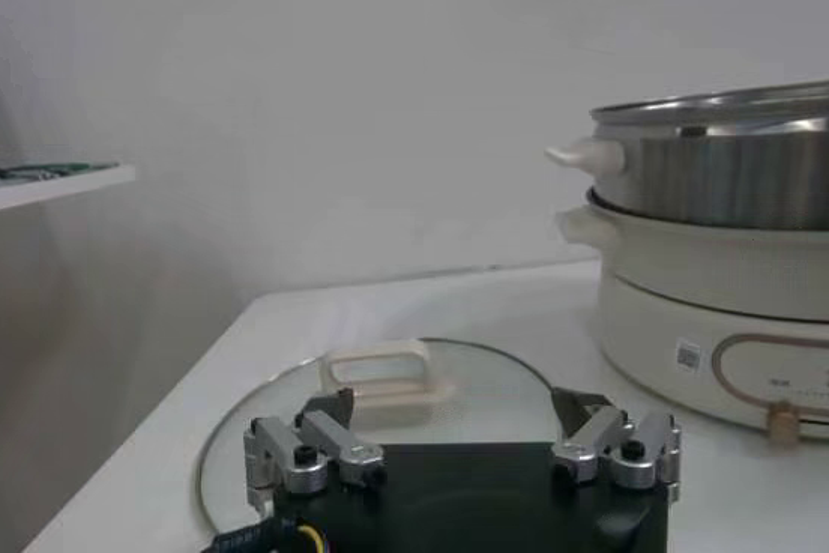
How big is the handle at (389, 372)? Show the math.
Real size ≈ 8.7 cm
Endpoints: (320, 376), (433, 371)
Apparent size = √((433 - 320)² + (376 - 371)²) = 113 px
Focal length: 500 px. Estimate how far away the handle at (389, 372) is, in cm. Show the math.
Depth = focal length × real size / apparent size = 500 × 8.7 / 113 = 38.5 cm
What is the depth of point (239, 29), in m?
0.635
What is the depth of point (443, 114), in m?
0.665
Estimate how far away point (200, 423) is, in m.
0.431
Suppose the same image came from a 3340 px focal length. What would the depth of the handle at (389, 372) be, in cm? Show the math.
Depth = focal length × real size / apparent size = 3340 × 8.7 / 113 = 257.2 cm
